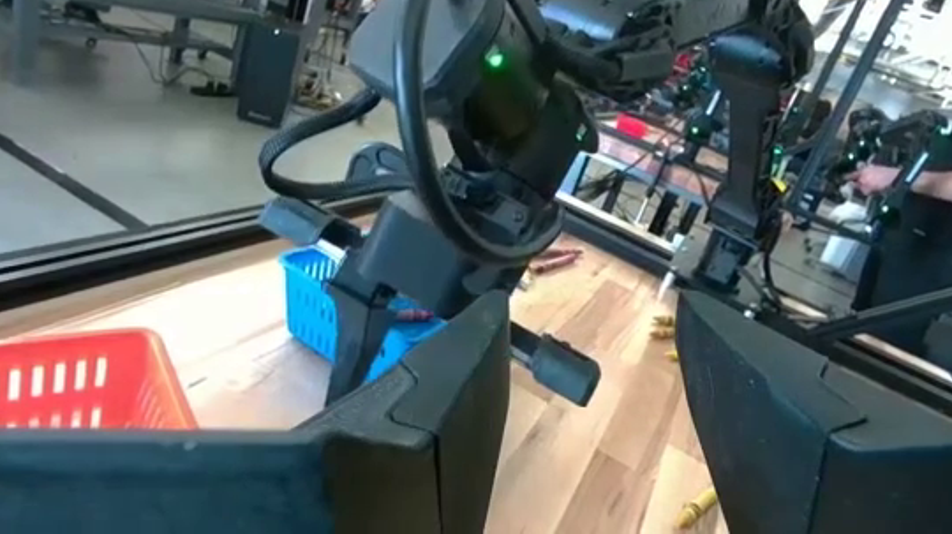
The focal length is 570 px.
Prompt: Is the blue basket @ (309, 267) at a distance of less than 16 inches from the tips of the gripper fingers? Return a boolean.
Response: true

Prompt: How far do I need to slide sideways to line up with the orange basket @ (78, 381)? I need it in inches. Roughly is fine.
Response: 9 inches to the left

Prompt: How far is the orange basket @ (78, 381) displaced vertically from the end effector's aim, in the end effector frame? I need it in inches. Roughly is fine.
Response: 4 inches down

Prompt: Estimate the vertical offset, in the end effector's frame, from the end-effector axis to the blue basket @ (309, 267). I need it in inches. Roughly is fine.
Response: 4 inches down

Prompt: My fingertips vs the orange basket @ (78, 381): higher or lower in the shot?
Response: higher

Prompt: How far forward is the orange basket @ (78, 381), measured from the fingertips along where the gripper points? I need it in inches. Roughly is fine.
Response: 4 inches

